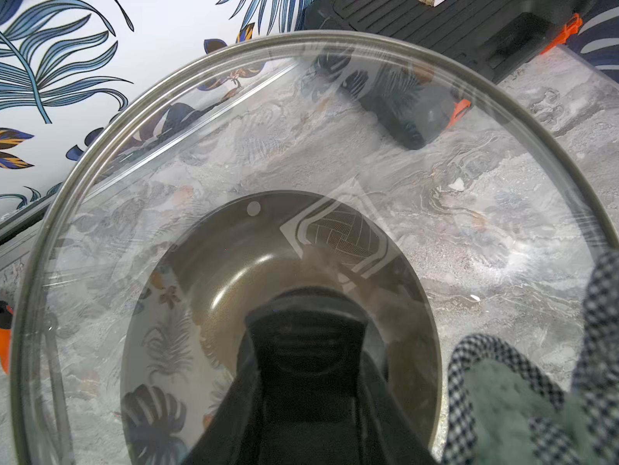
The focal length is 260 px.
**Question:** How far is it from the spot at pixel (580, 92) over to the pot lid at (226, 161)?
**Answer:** 54.0 centimetres

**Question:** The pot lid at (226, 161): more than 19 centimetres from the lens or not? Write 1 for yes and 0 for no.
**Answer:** 1

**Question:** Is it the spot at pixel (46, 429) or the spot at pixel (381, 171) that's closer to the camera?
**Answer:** The spot at pixel (46, 429)

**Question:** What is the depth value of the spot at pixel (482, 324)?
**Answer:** 31.9 centimetres

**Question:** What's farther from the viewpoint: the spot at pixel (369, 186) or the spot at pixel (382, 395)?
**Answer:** The spot at pixel (369, 186)

